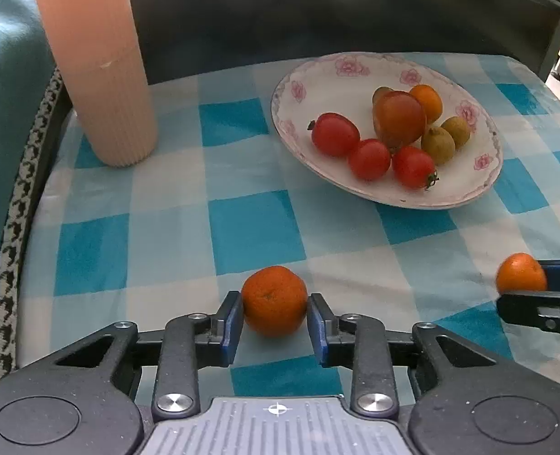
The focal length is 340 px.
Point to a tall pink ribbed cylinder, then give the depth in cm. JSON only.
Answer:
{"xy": [95, 43], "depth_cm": 15.5}

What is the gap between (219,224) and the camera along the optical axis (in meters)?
0.212

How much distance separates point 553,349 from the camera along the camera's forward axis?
6.22 inches

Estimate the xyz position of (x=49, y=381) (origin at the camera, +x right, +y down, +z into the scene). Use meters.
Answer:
(-0.055, 0.037, 0.061)

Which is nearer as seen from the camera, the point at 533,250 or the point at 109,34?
the point at 109,34

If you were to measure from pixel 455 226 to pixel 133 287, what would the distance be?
0.212m

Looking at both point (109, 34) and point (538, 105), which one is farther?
point (538, 105)

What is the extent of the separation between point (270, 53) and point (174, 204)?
186mm

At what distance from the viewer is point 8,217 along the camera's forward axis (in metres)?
0.169

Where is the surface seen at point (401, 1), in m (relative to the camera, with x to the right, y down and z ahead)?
(0.121, -0.224, 0.267)

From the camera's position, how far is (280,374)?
16.2cm

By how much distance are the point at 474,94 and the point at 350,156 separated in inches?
7.91

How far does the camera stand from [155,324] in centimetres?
17.3

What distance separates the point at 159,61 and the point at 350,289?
0.866ft

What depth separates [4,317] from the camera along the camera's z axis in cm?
14.4

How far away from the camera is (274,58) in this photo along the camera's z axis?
1.011 ft

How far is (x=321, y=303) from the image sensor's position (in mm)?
133

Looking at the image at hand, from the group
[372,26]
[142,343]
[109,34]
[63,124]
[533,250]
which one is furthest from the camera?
[372,26]

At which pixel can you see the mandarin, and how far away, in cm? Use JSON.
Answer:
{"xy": [522, 273], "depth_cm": 14.0}
